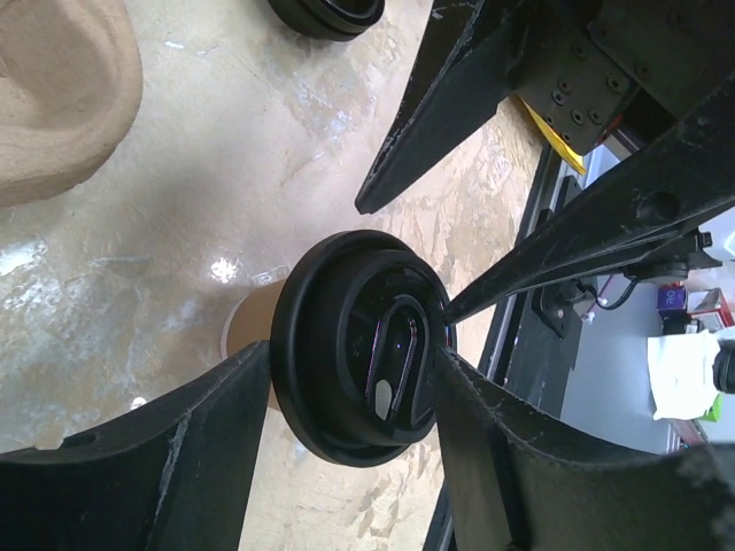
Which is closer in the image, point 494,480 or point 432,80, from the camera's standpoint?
point 494,480

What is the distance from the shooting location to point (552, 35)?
140 millimetres

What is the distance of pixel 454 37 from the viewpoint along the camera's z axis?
0.423 ft

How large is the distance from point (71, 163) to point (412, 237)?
0.822 feet

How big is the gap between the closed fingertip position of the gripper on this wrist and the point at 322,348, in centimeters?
1.1

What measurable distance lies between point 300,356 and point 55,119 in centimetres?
10.5

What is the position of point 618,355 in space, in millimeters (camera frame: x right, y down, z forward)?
(345, 108, 629)

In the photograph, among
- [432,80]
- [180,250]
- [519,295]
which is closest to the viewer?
[432,80]

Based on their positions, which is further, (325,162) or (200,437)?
(325,162)

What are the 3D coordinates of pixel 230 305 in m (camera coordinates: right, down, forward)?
(-0.077, 0.014, 0.239)

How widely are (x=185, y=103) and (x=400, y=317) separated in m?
0.163

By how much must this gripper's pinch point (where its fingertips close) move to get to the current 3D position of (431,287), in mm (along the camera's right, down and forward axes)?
(31, -21, 34)

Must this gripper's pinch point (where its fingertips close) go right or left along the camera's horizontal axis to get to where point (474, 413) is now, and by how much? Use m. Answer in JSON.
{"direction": "right", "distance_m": 0.028}

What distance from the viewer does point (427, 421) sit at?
0.169 metres

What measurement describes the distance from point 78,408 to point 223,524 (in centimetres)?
12.7

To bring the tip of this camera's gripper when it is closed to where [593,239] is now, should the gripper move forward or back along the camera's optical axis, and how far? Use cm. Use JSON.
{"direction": "back", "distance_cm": 3.1}

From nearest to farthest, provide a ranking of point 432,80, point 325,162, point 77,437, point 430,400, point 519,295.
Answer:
point 77,437, point 432,80, point 430,400, point 325,162, point 519,295

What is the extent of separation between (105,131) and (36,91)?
0.040 meters

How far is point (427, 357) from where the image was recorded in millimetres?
173

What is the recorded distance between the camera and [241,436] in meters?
0.112

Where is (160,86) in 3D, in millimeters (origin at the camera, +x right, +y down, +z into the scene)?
(-108, -96, 222)

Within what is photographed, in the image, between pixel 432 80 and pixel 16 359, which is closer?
pixel 432 80

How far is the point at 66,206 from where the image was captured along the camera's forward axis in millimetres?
190

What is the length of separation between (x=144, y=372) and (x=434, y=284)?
0.458ft

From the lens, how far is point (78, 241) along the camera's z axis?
19.2 centimetres

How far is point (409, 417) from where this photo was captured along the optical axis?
0.530 ft

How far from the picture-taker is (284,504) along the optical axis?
0.250 metres
